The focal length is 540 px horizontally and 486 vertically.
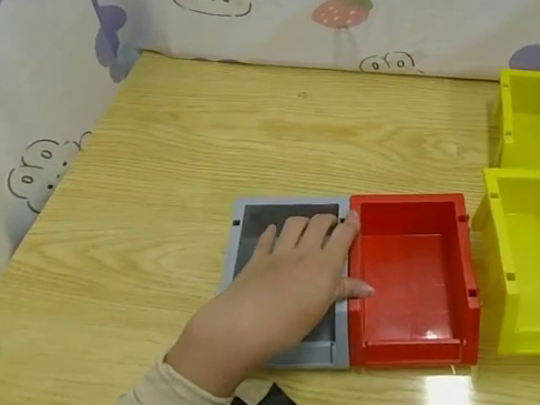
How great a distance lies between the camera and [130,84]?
0.738m

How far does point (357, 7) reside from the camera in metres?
0.583

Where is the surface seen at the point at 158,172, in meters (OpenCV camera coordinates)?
(-0.123, -0.039, 0.649)

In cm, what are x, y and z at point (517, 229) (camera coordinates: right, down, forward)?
(23.2, 3.2, 49.1)

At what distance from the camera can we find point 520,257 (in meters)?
0.483

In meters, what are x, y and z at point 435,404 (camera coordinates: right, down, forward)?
(0.138, 0.186, 0.466)

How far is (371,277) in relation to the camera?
538 mm

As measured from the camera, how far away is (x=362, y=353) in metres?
0.467

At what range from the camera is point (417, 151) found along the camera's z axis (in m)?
0.606

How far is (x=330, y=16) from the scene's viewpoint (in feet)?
1.979

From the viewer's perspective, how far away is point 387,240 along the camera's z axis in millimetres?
550

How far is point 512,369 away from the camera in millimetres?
468
